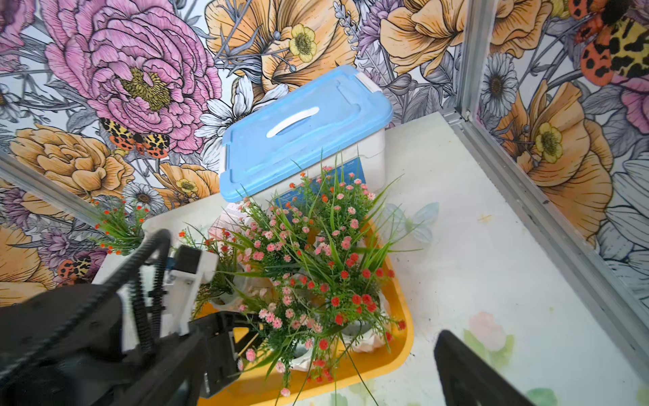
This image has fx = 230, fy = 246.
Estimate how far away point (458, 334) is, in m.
0.320
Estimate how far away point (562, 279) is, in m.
0.316
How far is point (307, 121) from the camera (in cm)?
40.3
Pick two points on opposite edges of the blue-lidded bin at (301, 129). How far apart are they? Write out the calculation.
Physical span ≈ 31.9 cm
Edge pixels: (222, 142), (386, 125)
Span in pixels = √((386 − 222)² + (142 − 125)²) = 165 px
